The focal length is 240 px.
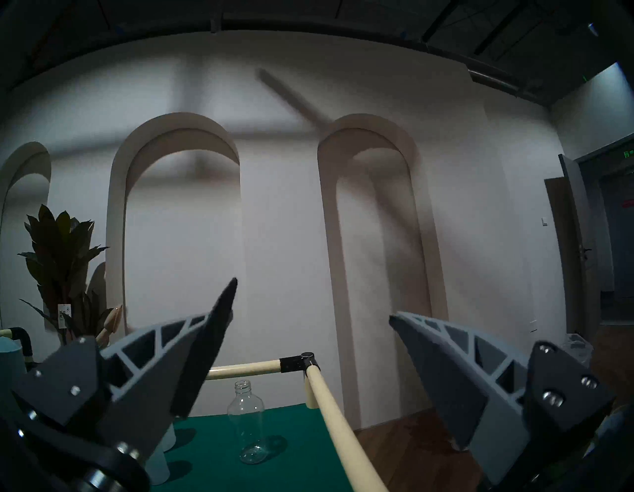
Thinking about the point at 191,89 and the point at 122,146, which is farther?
the point at 191,89

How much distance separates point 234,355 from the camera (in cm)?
143.9

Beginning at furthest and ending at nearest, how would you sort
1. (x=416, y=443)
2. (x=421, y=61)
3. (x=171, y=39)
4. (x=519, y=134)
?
(x=519, y=134) → (x=421, y=61) → (x=171, y=39) → (x=416, y=443)

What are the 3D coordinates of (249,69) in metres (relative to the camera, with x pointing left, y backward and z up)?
(0.453, -1.569, 1.255)

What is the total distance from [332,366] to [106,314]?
1.295m

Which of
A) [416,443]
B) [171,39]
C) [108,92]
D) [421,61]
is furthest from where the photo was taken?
[421,61]

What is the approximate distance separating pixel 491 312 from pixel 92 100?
326.7 cm

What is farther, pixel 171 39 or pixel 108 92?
pixel 171 39

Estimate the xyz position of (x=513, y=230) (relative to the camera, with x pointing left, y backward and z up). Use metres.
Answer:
(-1.649, -1.794, 0.136)

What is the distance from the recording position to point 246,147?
1.481 meters

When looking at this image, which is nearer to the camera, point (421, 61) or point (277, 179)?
point (277, 179)

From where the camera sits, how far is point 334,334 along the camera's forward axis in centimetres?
141.3

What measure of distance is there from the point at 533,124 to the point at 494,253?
219.2 cm

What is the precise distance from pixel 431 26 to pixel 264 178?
70.84 inches

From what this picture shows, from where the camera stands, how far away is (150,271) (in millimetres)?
1440

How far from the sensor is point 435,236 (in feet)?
5.432

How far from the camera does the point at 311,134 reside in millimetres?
1579

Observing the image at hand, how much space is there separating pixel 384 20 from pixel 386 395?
4.720 meters

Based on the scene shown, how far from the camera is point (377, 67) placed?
179.1 cm

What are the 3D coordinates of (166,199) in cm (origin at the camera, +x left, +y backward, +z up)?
(97.6, -152.1, 31.4)

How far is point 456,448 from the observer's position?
1122 mm

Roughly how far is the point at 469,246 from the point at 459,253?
0.405ft

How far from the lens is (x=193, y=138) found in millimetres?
1614
